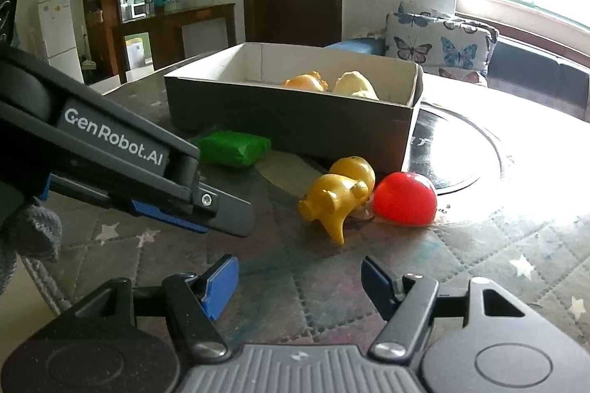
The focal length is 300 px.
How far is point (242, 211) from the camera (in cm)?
15.0
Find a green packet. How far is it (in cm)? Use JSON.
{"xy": [225, 148], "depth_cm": 27.8}
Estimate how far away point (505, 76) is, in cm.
146.3
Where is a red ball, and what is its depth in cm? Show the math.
Location: (405, 197)
Edges: (402, 223), (410, 172)
Apparent size = sqrt((410 - 402)^2 + (223 - 172)^2) = 52 px
True size ≈ 4.2 cm
Depth = focal length * true size / apparent size = 300 * 4.2 / 52 = 24.2 cm
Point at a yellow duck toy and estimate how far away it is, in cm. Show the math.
Location: (341, 190)
Edges: (318, 177), (357, 206)
Apparent size = sqrt((357 - 318)^2 + (206 - 177)^2) = 49 px
True size ≈ 3.4 cm
Depth = focal length * true size / apparent size = 300 * 3.4 / 49 = 20.8 cm
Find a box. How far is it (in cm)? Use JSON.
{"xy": [232, 88], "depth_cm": 29.2}
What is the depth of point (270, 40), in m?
2.514
